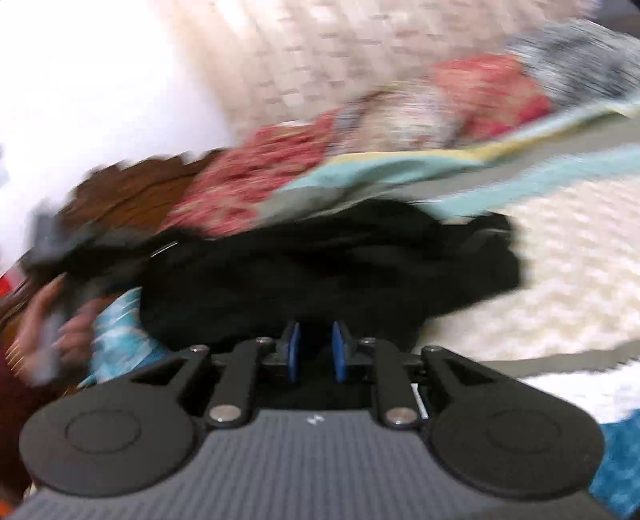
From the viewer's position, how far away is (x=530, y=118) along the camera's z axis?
494 millimetres

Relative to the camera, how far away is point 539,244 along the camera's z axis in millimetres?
266

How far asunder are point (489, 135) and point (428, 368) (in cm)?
69.2

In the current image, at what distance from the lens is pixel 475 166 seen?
0.539 m

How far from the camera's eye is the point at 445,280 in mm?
224

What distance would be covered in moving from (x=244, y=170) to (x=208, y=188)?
199 mm

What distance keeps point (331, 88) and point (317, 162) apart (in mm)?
537

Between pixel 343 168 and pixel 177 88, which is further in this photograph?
pixel 177 88

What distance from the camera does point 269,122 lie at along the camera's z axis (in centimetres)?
155.4

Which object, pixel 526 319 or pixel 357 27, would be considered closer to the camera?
pixel 526 319

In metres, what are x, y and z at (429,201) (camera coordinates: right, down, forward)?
(0.224, -0.107, 0.538)

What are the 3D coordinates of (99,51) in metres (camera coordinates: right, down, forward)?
(-1.159, -1.109, 1.001)

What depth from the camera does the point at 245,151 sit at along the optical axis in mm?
1341

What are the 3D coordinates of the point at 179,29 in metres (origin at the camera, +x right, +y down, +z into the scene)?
(-0.824, -1.403, 1.304)

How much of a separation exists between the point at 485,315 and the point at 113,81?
5.724 feet

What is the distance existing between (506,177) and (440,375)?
1.633 feet

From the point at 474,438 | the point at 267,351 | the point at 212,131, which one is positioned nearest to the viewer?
the point at 474,438

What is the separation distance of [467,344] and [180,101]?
1711mm

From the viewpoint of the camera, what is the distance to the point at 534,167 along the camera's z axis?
0.384 meters

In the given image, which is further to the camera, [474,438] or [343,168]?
[343,168]

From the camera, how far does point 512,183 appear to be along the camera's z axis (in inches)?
15.82

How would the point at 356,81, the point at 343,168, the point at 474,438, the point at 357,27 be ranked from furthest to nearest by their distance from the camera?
the point at 356,81
the point at 357,27
the point at 343,168
the point at 474,438

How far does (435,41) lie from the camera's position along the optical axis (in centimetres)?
98.1
